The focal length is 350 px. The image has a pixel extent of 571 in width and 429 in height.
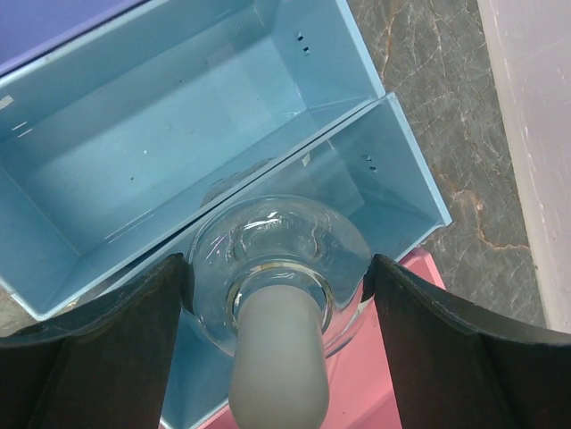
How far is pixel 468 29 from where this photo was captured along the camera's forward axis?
251 mm

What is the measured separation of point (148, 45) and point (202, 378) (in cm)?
16.1

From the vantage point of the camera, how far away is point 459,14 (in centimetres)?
24.6

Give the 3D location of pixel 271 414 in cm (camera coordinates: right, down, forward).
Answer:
(-0.3, 4.8, 8.3)

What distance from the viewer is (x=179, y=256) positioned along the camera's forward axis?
13.9cm

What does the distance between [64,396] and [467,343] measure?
7.7 centimetres

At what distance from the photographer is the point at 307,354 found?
9.5cm

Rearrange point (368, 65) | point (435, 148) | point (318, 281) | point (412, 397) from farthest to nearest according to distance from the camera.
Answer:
point (435, 148), point (368, 65), point (318, 281), point (412, 397)

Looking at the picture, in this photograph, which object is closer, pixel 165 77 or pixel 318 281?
pixel 318 281

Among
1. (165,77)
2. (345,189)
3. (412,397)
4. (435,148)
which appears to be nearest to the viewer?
(412,397)

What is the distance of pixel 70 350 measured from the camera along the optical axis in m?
0.064

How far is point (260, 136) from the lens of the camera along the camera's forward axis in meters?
0.211

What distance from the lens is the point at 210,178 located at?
20.3cm

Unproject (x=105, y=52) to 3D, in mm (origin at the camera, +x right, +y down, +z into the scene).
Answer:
(-70, -64, 135)

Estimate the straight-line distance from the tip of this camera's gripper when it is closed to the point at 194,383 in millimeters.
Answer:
80

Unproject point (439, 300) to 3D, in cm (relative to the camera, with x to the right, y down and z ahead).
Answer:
(4.2, 2.3, 9.4)

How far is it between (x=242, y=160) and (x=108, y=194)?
7.6 cm

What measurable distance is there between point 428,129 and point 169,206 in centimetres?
18.9

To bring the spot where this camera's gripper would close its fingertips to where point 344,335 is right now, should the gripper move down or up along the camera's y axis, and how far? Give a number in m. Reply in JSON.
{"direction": "down", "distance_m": 0.029}

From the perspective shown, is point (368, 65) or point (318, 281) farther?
point (368, 65)

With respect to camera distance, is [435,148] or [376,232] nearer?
[376,232]

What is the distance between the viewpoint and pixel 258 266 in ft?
0.416

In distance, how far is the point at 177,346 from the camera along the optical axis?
8.31 inches

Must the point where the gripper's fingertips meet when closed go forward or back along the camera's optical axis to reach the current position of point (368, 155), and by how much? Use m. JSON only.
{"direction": "forward", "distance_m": 0.049}

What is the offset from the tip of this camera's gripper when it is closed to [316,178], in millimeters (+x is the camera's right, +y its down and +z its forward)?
(23, -45, 79)

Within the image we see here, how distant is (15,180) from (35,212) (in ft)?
0.059

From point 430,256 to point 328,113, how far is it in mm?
91
